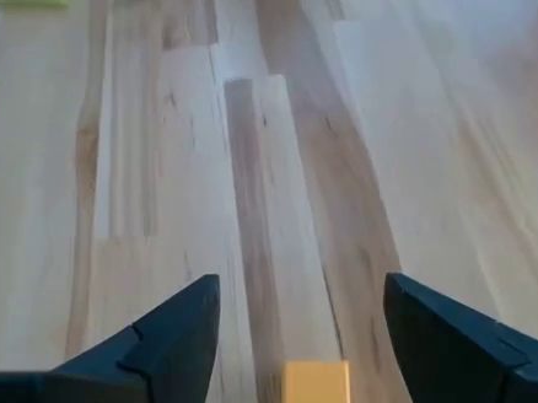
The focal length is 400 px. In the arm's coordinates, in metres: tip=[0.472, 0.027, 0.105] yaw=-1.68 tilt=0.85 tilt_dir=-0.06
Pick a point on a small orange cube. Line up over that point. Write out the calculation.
Small orange cube: at (316, 396)
Where the gripper would land: (302, 357)
Error right in the image ≈ 0.004 m
Error up in the image ≈ -0.021 m
Image right, in the arm's axes = (cos(yaw), sin(yaw)) = (cos(-1.68), sin(-1.68)) = (-0.109, -0.994)
Image up, in the arm's axes = (-sin(yaw), cos(yaw)) = (0.994, -0.109)
Move = error right · image right + error up · image up = 0.004 · (-0.109, -0.994) + (-0.021) · (0.994, -0.109) = (-0.021, -0.002) m
New position = tip + move = (0.472, 0.027) + (-0.021, -0.002) = (0.451, 0.025) m
Distance to move = √((-0.021)² + (-0.002)²) = 0.021 m
Already lined up (within 0.02 m)? 0.021 ≥ 0.02, so no
